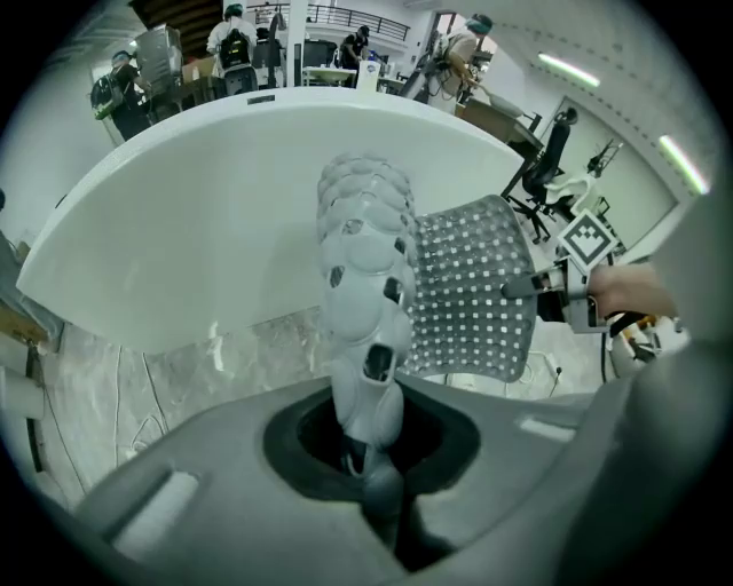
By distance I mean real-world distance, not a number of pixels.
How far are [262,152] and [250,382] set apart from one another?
22.90 inches

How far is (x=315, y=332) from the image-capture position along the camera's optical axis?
0.545 metres

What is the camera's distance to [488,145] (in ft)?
0.847

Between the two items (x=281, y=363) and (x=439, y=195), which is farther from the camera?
(x=281, y=363)

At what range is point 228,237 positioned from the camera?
0.235m

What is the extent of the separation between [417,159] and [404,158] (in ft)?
0.090

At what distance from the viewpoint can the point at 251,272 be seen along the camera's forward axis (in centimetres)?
32.8

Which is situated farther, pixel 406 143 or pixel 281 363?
pixel 281 363

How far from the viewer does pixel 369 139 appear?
199mm

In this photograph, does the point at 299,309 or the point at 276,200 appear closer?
the point at 276,200

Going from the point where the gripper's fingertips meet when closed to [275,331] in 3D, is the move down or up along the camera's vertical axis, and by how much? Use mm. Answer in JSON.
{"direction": "down", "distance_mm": 90}

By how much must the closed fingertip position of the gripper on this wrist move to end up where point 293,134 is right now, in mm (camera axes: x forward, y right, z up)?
(48, -93, 238)

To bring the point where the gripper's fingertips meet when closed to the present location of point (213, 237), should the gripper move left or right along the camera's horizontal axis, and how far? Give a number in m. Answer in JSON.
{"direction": "left", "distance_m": 0.252}

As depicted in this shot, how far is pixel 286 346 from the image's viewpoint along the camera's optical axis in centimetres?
51.1

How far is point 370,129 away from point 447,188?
0.241 m

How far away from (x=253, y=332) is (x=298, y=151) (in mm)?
543

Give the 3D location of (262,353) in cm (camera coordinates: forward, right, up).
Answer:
(48.7, -32.6, -20.8)

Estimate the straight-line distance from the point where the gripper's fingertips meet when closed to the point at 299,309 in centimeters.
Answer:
50.3

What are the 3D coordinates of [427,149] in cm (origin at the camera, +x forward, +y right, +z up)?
(24.0, 10.7, 23.8)

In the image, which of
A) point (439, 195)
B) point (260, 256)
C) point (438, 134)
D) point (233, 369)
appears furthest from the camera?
point (233, 369)

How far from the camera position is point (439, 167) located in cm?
28.4

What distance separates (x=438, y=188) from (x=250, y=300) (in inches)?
20.77

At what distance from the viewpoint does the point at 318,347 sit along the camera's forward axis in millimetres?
523

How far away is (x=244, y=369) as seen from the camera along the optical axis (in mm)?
452

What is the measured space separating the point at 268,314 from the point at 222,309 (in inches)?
5.61

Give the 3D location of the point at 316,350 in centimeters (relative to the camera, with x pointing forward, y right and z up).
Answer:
(51.7, -15.2, -19.8)

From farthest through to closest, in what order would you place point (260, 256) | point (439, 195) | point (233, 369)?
point (233, 369) → point (439, 195) → point (260, 256)
